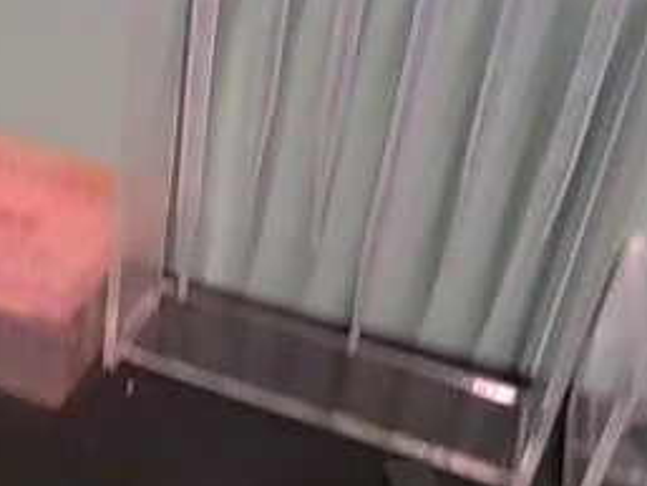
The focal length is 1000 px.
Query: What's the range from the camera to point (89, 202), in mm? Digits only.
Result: 369
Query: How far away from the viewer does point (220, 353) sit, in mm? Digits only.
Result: 386
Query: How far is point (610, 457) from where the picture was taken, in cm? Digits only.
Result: 33.9
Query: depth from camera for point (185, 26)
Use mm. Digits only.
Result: 358
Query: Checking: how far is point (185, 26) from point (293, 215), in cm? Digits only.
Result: 8.7
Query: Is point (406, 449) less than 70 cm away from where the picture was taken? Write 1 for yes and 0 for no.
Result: 1
